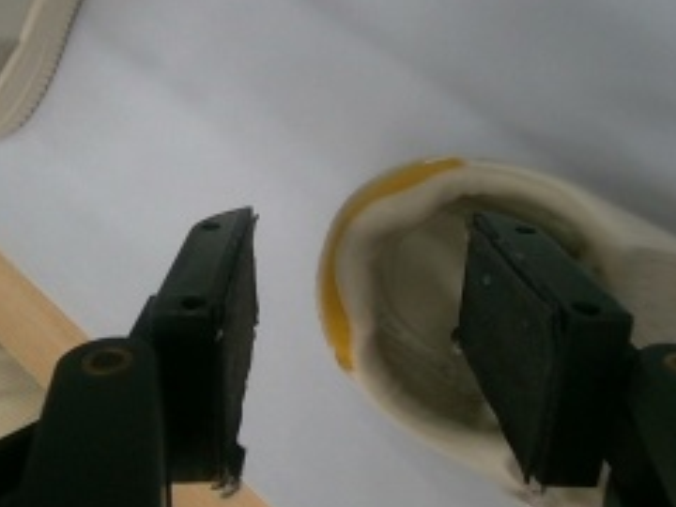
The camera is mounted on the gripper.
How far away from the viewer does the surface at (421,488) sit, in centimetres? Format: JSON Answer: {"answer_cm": 17.9}
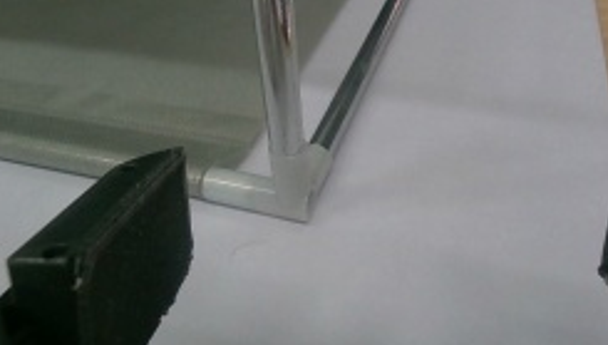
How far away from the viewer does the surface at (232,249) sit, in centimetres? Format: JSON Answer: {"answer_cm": 16.6}
